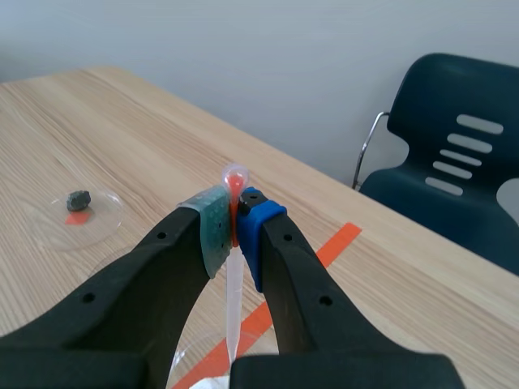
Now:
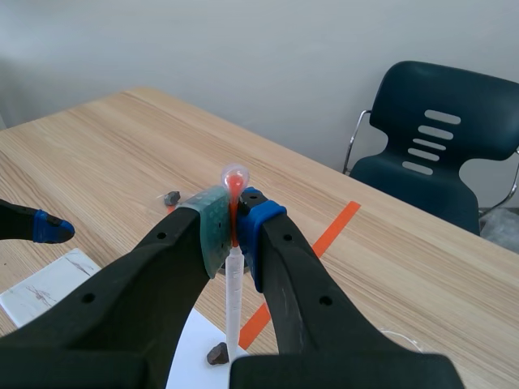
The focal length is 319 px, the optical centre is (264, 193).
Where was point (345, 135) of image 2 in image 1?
[357, 142]
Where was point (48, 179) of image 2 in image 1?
out of view
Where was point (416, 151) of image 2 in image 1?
[443, 166]
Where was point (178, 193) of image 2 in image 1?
[86, 194]
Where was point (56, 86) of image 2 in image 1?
[25, 67]
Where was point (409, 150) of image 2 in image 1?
[434, 163]
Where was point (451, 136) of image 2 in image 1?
[489, 149]
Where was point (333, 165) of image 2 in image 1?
[341, 178]
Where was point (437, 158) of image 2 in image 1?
[469, 175]
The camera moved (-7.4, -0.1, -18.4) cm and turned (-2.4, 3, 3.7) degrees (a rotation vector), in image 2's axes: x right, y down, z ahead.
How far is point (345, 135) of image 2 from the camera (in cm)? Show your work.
Same point in image 1: (357, 142)
Lens distortion: small
Without the rotation = (357, 142) rotated by (2.4, -3, -3.7) degrees = (336, 124)
Shift in y = 124 - 135 = -11 px
Pixels from centre = 124 - 193 = -69 px
Depth = (focal length * move down - pixels from centre * move ahead) / shift = (319 * (-0.1) - (-69) * (-18.4)) / (-11) = (-31.9 - 1269.6) / (-11) = -1301.5 / (-11) = 118.3 cm
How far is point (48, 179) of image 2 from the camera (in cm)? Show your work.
Same point in image 1: out of view, so can't triangulate
Depth ~ 55.3 cm
